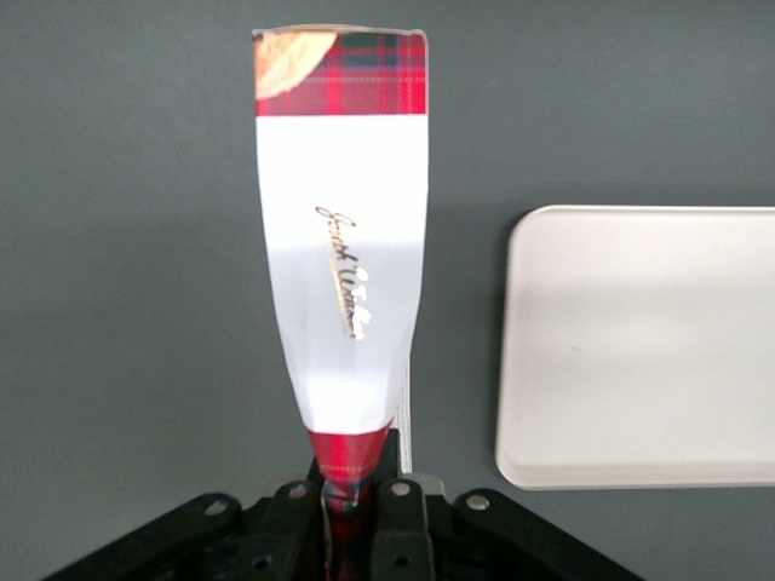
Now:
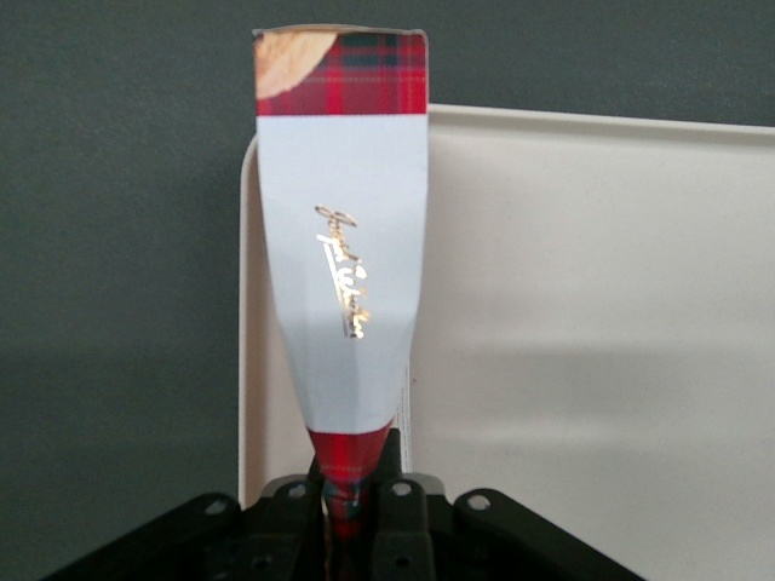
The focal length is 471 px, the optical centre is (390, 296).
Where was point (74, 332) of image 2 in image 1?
[425, 323]
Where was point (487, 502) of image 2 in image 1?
on the gripper
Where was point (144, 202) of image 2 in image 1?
[464, 255]
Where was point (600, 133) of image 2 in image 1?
[708, 206]
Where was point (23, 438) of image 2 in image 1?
hidden
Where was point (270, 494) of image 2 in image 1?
on the gripper
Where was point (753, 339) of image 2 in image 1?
out of view
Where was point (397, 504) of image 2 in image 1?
on the gripper
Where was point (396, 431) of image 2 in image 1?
on the gripper
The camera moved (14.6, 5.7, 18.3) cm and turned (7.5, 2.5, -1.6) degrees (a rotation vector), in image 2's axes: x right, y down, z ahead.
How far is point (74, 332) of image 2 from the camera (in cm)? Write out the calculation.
Same point in image 1: (425, 323)
Lens distortion: small
Corrected for the turn = (425, 323) rotated by (-7.5, -2.5, 1.6) degrees = (403, 386)
Disparity in x = 403 - 74 = 329 px
Pixels from centre = 403 - 390 = 13 px
Depth = (focal length * move right - pixels from centre * move ahead) / disparity = (471 * 14.6 - 13 * 18.3) / 329 = (6876.6 - 237.9) / 329 = 6638.7 / 329 = 20.2 cm
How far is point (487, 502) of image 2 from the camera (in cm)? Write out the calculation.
Same point in image 1: it moves with the camera, so can't triangulate
Estimated depth: about 10.7 cm
